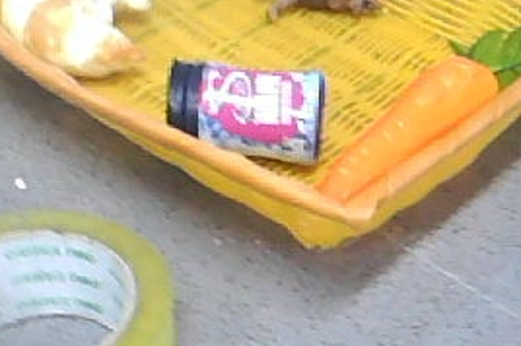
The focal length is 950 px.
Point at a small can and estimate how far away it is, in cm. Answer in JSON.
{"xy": [257, 113], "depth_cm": 47.6}
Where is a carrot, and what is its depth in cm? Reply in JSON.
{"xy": [451, 90], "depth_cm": 49.6}
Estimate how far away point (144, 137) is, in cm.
43.9
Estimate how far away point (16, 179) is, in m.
0.504
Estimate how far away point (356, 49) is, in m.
0.601
